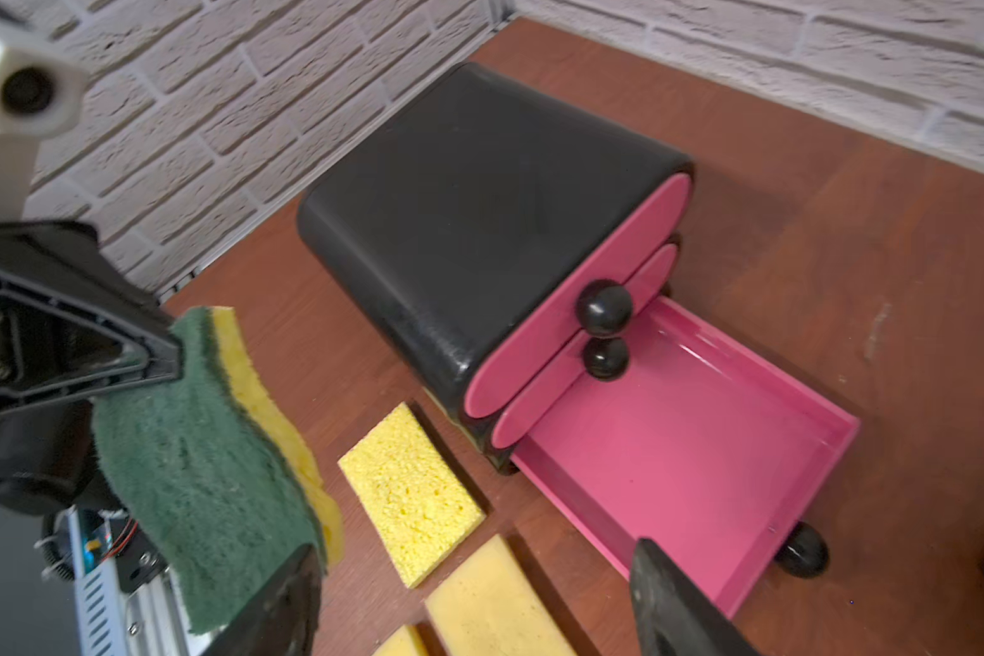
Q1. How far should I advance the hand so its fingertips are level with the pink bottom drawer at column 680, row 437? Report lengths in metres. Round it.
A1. 0.20 m

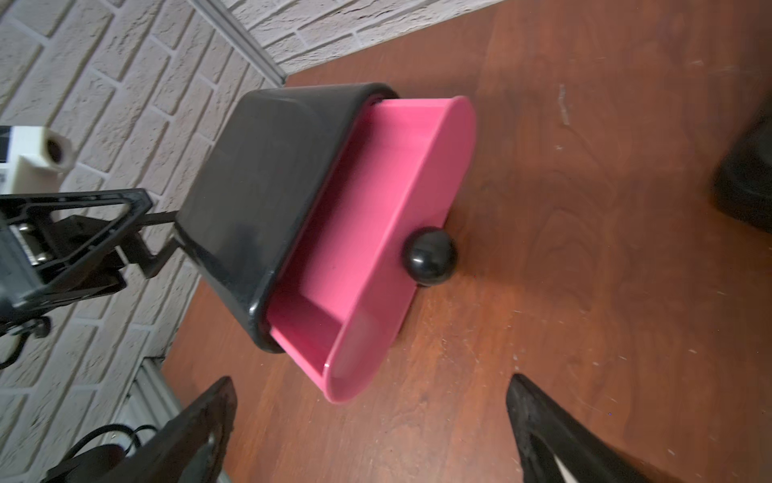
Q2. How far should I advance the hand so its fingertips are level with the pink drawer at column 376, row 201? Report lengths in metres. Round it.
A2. 0.12 m

